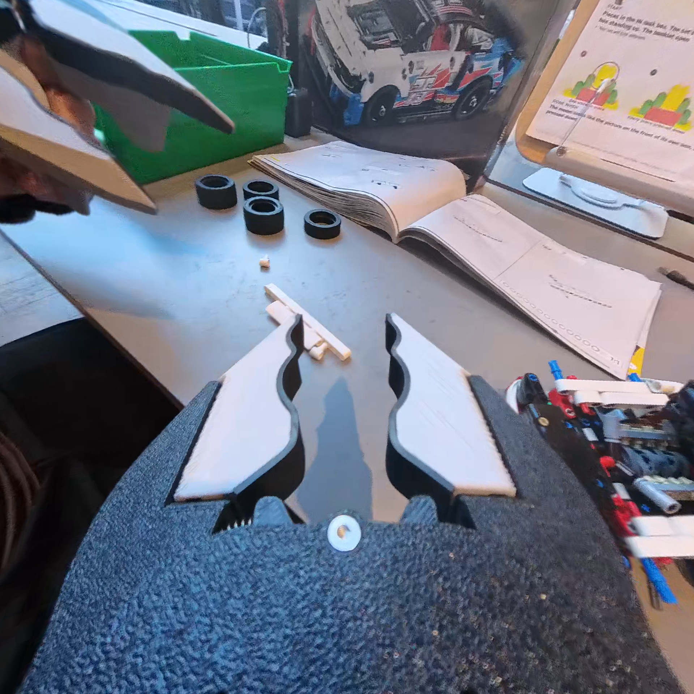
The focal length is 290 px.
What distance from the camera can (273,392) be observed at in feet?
0.29

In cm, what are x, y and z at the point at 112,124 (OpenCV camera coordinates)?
(-23.4, -22.3, 29.1)

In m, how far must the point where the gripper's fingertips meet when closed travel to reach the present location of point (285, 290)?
0.13

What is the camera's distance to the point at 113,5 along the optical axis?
81.6cm

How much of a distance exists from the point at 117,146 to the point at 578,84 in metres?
0.59

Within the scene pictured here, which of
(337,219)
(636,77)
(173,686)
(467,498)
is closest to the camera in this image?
(173,686)

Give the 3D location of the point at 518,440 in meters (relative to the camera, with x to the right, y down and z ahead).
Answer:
(0.044, 0.024, 0.074)

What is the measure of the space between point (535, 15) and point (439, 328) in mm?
375

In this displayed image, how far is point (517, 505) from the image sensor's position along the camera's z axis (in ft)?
0.20

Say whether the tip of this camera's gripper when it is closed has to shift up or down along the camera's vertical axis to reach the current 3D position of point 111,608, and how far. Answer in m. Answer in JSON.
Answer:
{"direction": "down", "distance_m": 0.055}

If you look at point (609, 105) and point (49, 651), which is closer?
point (49, 651)

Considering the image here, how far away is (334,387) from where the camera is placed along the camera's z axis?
0.688 ft

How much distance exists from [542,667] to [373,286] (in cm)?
27.0

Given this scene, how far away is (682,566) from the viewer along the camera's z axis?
16.4cm

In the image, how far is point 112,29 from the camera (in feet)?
0.53

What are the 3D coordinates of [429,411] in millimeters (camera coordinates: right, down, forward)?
(23, 18, 82)

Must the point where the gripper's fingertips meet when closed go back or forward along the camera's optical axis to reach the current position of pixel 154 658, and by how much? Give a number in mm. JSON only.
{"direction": "back", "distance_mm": 114}

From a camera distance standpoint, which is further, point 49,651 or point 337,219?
point 337,219

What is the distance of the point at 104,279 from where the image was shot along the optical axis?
0.25m

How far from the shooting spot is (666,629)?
5.72 inches

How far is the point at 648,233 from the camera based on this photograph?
45.0cm

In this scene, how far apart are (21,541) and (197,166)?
426mm

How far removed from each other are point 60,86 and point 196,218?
0.483 ft

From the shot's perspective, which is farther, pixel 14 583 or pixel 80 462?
pixel 80 462

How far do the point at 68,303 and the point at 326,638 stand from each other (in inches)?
58.10

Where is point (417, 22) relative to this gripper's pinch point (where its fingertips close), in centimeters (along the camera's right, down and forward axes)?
(9.5, -41.8, 23.5)

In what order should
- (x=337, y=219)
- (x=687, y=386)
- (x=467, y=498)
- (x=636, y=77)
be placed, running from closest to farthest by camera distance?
(x=467, y=498) → (x=687, y=386) → (x=337, y=219) → (x=636, y=77)
